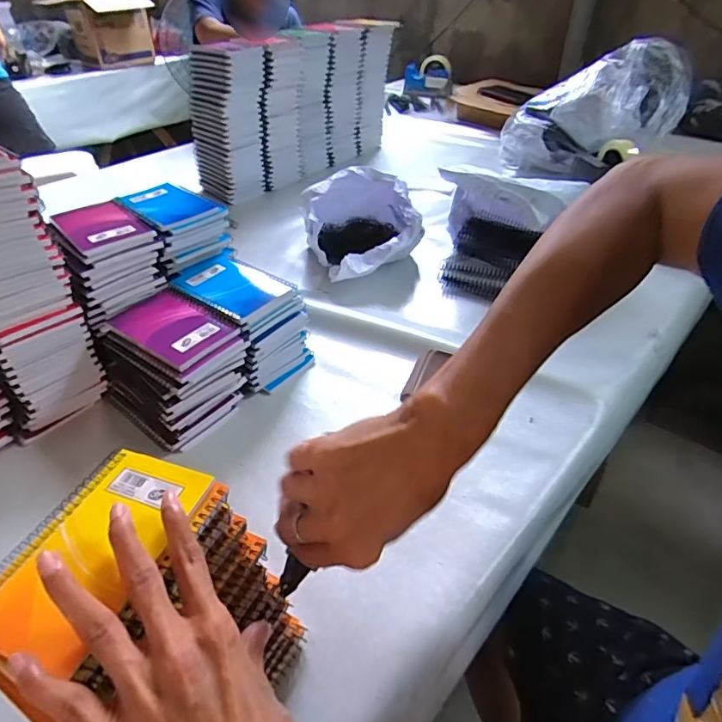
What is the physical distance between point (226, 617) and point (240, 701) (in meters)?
0.038

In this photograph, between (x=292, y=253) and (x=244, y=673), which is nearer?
(x=244, y=673)

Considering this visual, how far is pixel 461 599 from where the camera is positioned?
424mm

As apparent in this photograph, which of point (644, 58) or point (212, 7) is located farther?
point (212, 7)

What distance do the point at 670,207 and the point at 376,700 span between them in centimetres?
38.5

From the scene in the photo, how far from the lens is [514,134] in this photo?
1.159 meters

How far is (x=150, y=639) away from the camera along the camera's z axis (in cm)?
25.1

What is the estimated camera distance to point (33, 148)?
2141 mm

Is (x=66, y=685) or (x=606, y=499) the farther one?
(x=606, y=499)

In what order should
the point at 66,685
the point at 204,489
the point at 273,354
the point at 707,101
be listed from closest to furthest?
1. the point at 66,685
2. the point at 204,489
3. the point at 273,354
4. the point at 707,101

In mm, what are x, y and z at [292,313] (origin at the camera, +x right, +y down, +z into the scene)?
(-83, -58, 592)

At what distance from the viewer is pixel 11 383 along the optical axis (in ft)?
1.633

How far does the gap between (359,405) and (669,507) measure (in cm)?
128.0

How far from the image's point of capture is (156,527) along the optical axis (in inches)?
12.02

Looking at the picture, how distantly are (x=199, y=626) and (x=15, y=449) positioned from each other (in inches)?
15.93

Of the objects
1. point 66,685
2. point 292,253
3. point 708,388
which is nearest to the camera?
point 66,685

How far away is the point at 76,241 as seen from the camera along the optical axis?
1.779ft

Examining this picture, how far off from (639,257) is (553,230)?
2.29 inches

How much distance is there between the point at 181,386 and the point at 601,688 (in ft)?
1.607

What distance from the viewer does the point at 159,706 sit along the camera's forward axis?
0.767 ft

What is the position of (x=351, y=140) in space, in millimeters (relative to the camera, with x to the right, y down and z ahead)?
(-26, -567, 1260)

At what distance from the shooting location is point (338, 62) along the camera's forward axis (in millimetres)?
1112

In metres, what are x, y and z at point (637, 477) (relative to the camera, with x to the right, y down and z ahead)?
(0.792, 0.330, 1.549)
